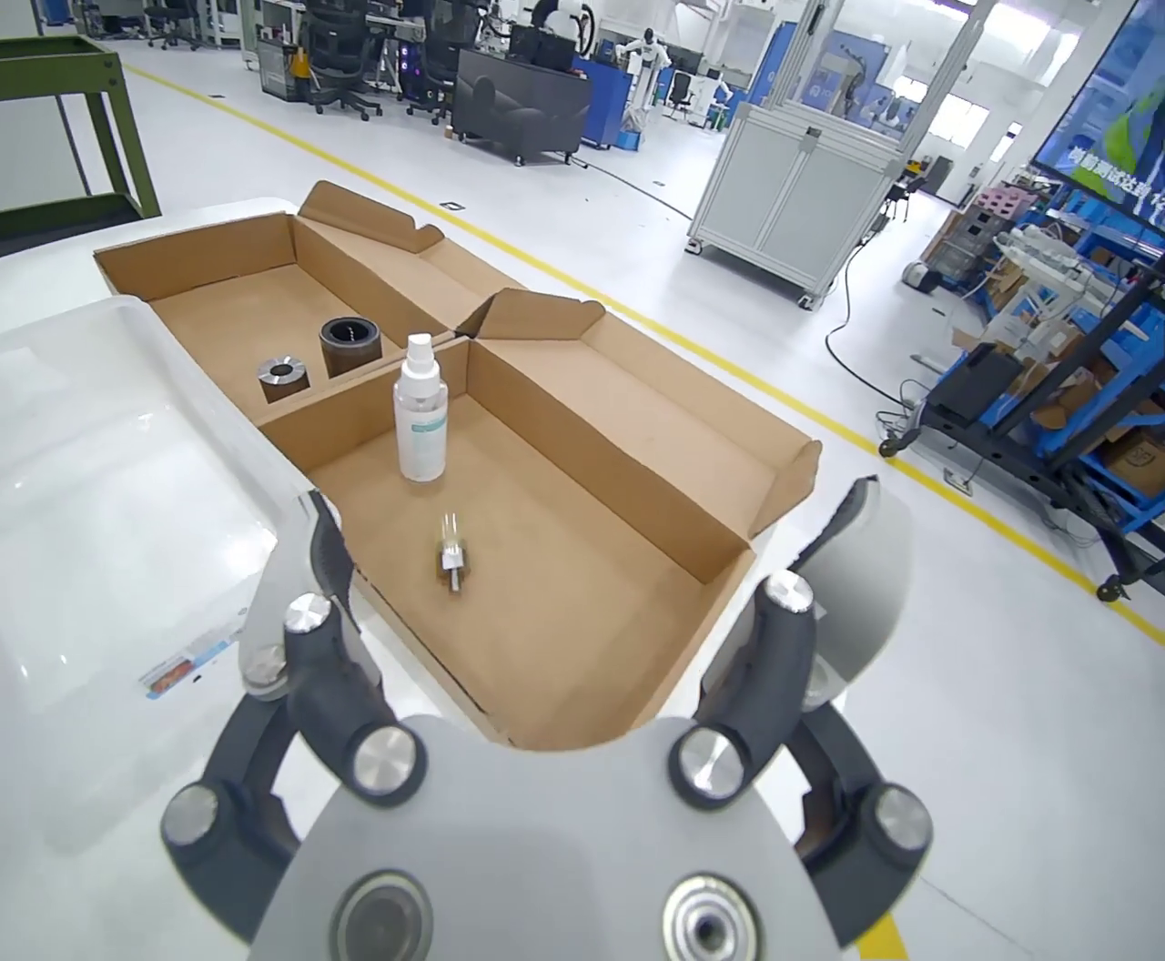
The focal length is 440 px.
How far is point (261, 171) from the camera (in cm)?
217.7
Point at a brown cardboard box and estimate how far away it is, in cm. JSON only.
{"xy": [608, 481], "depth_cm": 39.8}
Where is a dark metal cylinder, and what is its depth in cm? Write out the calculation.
Pixel: (349, 341)
Endpoints: (322, 351), (379, 332)
Span in the image = √((379 − 322)² + (351 − 332)²) = 60 px
Real span ≈ 5.1 cm
Depth = focal length × real span / span in the image = 440 × 5.1 / 60 = 37.4 cm
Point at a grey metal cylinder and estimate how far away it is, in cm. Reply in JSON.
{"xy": [285, 375], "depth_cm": 36.6}
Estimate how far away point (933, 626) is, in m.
1.143
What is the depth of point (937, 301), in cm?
324.7
